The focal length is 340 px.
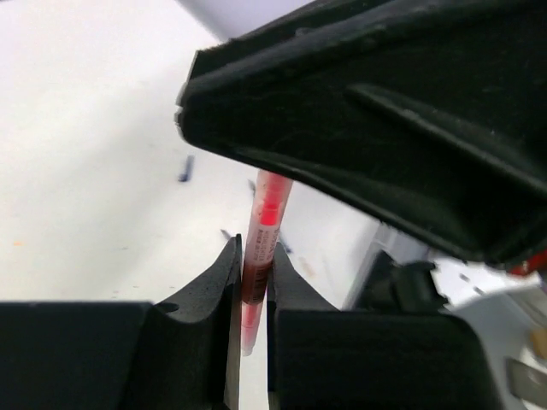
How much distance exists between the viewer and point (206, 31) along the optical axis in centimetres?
66.6

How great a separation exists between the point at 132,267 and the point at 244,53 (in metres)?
0.406

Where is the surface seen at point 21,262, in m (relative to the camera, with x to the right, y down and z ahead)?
(-0.279, 0.062, 0.369)

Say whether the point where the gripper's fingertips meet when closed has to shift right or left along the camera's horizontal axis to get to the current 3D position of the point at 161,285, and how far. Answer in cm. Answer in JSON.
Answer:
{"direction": "left", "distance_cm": 13.8}

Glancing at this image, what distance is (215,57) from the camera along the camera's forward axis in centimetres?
7.4

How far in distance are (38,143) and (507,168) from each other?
0.508 metres

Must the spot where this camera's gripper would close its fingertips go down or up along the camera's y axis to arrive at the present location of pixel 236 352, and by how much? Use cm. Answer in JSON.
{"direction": "down", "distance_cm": 3.2}

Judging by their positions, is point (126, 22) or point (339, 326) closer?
point (339, 326)

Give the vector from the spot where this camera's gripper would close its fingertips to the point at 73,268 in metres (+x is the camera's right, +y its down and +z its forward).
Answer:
(-0.229, 0.055, 0.241)

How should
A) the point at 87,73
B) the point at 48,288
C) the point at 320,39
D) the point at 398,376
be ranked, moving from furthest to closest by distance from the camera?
the point at 87,73
the point at 48,288
the point at 320,39
the point at 398,376

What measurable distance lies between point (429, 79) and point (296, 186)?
0.548m

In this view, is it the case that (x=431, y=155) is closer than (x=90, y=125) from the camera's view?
Yes

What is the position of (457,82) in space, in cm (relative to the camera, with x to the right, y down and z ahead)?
(3.6, -2.5, 6.5)

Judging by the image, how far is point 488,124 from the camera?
71 millimetres

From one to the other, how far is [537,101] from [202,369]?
0.085 metres

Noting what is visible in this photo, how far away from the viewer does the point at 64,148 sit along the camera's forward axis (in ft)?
1.447

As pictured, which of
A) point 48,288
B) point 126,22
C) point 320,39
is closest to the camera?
point 320,39

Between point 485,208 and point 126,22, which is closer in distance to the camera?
point 485,208

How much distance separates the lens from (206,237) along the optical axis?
48.8 cm

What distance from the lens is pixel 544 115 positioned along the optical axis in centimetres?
6.9

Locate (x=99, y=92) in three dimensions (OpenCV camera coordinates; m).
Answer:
(-0.260, -0.172, 0.498)

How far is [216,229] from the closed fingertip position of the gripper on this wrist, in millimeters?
361

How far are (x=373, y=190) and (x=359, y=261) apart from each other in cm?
55.9

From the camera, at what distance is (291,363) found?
4.3 centimetres

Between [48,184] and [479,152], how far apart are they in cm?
47.2

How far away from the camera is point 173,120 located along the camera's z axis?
54.1 cm

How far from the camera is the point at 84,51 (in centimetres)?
51.4
